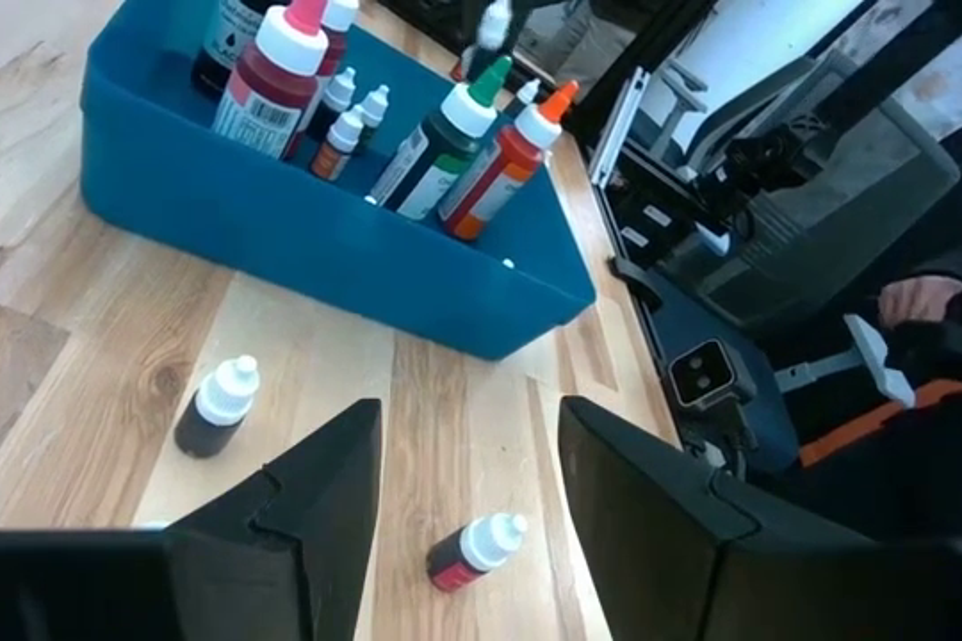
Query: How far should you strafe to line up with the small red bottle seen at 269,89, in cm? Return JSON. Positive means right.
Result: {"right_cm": -7.7}
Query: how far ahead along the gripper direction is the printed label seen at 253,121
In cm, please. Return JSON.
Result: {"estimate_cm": 17.5}
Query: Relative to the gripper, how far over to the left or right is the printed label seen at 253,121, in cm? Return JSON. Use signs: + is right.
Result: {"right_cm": -8.6}
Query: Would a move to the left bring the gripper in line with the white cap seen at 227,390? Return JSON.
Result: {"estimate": true}
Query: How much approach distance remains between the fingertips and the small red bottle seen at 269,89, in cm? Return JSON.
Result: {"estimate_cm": 17.2}
